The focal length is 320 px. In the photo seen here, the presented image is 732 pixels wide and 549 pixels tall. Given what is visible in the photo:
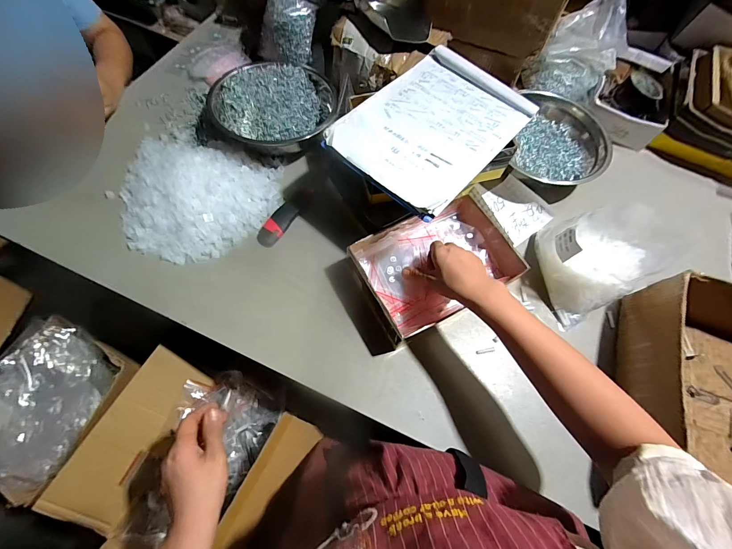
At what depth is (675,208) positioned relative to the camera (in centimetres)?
75.8

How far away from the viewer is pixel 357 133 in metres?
0.501

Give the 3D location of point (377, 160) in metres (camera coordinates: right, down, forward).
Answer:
(0.017, -0.170, 0.486)

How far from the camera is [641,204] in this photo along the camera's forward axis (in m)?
0.784

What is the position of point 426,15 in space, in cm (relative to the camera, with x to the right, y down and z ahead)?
(11.8, -50.4, 63.2)

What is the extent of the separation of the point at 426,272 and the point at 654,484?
0.323 metres

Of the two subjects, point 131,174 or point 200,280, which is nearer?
point 200,280

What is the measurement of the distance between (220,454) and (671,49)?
1.212 metres

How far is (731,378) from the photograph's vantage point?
0.542 meters

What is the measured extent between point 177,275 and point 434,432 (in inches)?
19.31

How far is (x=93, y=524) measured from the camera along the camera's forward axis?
53.2cm

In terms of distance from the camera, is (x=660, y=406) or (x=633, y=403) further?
(x=660, y=406)

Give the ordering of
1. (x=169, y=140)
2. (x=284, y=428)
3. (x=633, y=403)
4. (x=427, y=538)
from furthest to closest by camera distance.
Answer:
1. (x=169, y=140)
2. (x=284, y=428)
3. (x=633, y=403)
4. (x=427, y=538)

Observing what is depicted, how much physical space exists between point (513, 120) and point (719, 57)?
577mm

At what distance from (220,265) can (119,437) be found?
0.350m

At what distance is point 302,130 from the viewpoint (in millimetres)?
685

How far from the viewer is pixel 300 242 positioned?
0.591 meters

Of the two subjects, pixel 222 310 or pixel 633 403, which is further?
pixel 222 310

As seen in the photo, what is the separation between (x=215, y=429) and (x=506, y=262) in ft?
1.657

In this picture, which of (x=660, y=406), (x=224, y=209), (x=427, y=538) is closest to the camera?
(x=427, y=538)

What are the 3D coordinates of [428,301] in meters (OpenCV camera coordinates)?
(0.102, 0.044, 0.529)

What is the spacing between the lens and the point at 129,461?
571mm

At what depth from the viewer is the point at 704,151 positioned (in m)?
0.697
